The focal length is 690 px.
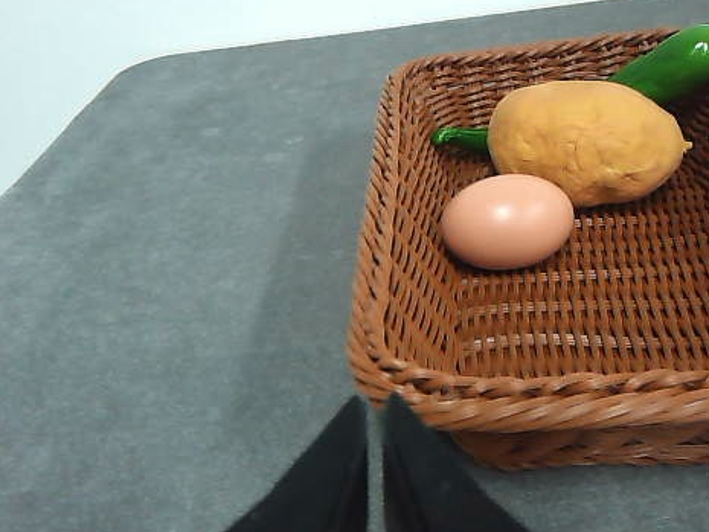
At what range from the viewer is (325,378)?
0.298m

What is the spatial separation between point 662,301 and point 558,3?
1.605ft

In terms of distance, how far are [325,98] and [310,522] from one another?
0.516m

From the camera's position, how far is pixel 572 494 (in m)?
0.235

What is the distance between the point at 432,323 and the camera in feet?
0.902

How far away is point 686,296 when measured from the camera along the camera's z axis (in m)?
0.294

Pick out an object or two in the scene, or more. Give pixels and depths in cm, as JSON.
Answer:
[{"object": "pale pink egg-shaped fruit", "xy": [510, 220], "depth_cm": 29.8}, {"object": "green chili pepper", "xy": [677, 61], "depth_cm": 35.5}, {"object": "brown wicker basket", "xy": [410, 342], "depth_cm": 24.9}, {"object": "lumpy orange-brown fruit", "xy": [586, 139], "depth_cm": 31.7}]

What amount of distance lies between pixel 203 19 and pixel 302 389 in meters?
0.528

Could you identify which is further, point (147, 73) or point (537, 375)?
point (147, 73)

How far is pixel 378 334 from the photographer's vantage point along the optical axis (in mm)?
220

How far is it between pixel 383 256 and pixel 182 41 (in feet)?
1.812

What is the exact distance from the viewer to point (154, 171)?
49.4cm

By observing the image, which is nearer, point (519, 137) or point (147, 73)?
point (519, 137)

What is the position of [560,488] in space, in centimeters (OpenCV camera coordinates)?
(7.0, 7.6, 23.8)

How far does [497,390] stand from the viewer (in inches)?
7.63

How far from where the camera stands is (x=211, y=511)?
25.3cm

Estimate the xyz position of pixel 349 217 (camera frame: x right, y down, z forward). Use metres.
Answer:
(-0.003, -0.029, 0.406)

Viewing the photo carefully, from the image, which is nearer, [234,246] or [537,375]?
[537,375]
